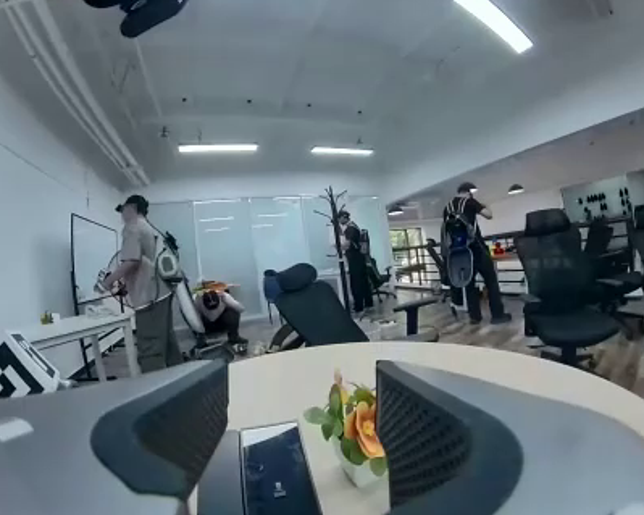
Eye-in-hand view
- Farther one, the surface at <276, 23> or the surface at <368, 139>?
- The surface at <368, 139>.
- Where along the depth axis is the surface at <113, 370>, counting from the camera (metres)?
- 2.11 m.
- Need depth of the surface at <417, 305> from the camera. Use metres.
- 1.27 m.
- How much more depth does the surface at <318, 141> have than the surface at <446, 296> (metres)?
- 0.89 m.
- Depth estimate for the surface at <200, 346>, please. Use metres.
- 2.73 m.
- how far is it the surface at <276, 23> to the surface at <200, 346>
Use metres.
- 3.98 m.
